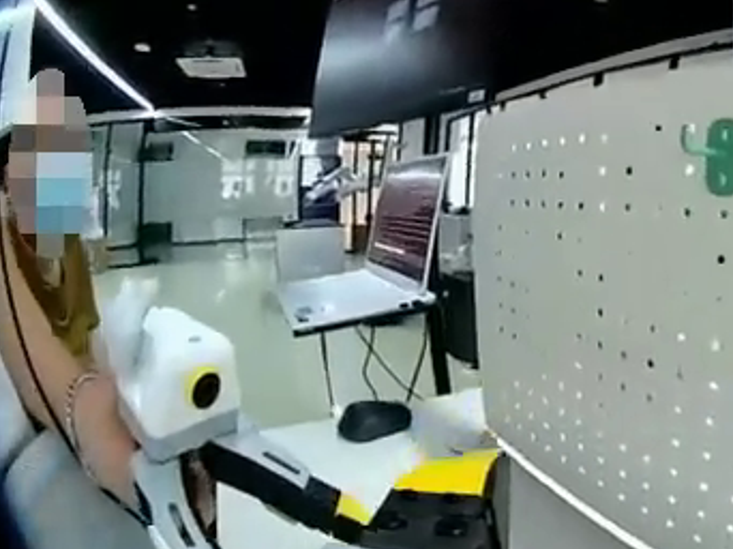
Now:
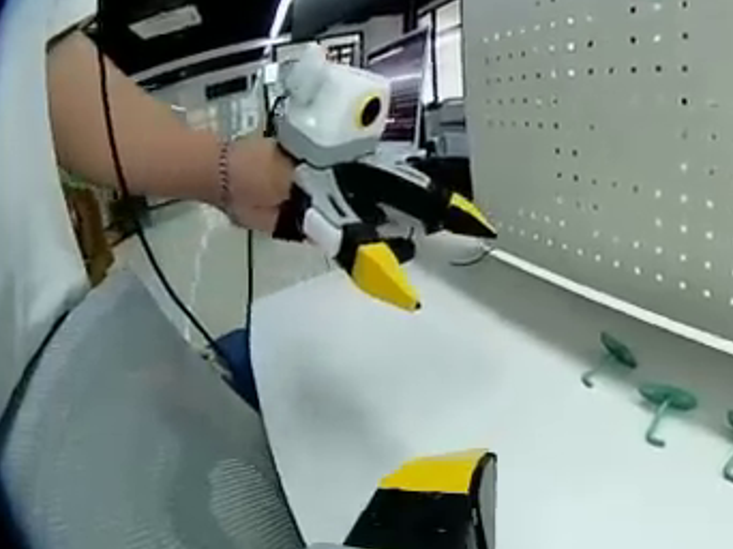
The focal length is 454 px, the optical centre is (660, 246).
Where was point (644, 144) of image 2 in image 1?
[694, 394]
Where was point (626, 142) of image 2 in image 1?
[671, 385]
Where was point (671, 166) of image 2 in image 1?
[729, 428]
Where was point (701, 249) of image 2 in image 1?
out of view
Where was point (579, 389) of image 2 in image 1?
out of view
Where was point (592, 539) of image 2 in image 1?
out of view
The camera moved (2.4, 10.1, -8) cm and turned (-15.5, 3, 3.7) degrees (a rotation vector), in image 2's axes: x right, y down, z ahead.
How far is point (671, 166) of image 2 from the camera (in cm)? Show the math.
Same point in image 1: (729, 428)
Lens distortion: too large to triangulate
Depth ~ 36.5 cm
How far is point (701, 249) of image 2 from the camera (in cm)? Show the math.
Same point in image 1: out of view, so can't triangulate
Depth ~ 37.1 cm
